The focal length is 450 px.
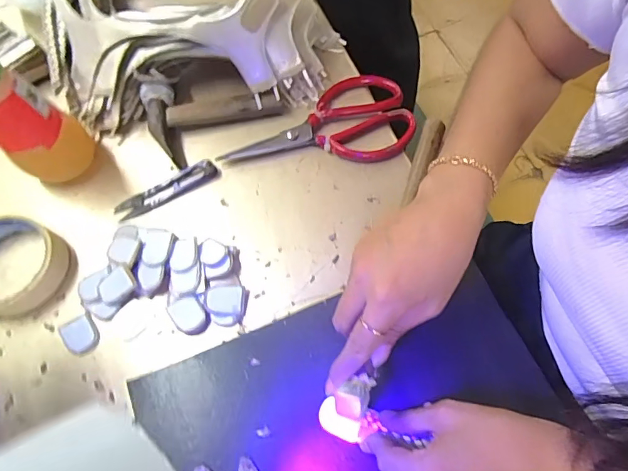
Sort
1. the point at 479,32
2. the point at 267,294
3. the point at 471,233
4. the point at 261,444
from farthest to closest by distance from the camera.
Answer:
the point at 479,32 > the point at 267,294 > the point at 261,444 > the point at 471,233

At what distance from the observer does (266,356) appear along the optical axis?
1.216 feet

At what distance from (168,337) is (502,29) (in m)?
0.384

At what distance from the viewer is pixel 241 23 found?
0.451 metres

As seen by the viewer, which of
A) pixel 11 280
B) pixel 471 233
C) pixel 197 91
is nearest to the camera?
pixel 471 233

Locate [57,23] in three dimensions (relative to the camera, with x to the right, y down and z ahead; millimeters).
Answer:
(-244, -206, 505)

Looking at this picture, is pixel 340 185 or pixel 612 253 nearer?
pixel 612 253

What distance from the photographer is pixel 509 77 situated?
0.340m

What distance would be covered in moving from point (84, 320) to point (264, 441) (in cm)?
19.6

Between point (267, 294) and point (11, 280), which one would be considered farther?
point (11, 280)

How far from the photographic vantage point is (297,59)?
1.546 feet

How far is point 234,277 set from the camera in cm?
42.4

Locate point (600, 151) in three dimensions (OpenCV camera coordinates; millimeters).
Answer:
(148, -44, 214)

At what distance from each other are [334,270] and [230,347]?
0.110 m

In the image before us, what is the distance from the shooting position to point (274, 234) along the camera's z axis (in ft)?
1.437

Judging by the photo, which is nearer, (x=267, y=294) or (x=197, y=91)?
(x=267, y=294)

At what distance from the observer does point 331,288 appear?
0.410m

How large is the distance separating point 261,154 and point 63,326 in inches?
9.08

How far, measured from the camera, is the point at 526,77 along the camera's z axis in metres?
0.341

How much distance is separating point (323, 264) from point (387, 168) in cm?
12.0

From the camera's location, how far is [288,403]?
0.356 m

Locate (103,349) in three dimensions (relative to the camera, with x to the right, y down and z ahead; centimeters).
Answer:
(-17.4, 9.8, 41.5)

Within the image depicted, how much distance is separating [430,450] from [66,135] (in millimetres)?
429
